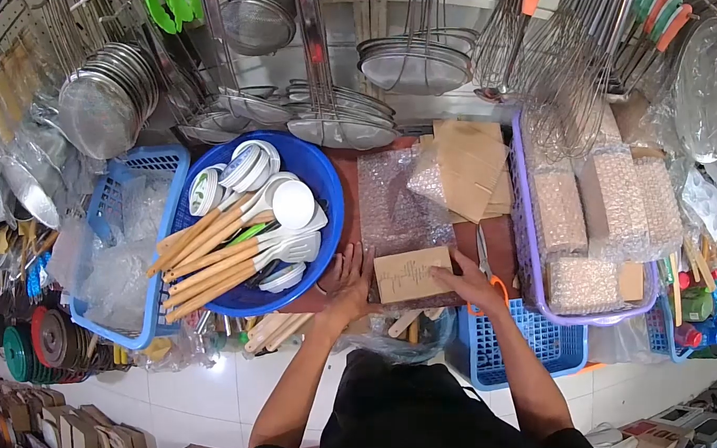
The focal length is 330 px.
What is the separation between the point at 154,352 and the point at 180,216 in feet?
2.093

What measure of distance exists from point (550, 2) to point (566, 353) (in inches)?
40.31

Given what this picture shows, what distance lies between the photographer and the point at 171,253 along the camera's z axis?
1.616 feet

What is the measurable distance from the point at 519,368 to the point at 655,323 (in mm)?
754

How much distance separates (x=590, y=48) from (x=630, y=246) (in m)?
0.335

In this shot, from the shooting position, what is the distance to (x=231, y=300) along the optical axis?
530mm

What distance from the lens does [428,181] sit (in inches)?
24.17

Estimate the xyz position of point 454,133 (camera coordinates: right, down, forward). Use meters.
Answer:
(0.211, -0.202, 0.681)

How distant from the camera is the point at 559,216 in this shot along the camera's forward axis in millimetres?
458

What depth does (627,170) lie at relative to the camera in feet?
1.247

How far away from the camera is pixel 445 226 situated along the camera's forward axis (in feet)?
2.062

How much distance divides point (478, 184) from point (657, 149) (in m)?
0.373

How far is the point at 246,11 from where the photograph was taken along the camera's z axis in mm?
301

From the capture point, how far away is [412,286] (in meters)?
0.541

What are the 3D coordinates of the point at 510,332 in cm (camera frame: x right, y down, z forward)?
(23.1, 16.9, 44.0)

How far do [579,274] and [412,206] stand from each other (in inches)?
13.85

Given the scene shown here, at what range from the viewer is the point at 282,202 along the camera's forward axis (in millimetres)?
594

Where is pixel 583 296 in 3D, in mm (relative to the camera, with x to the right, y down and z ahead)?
(362, 119, 423)
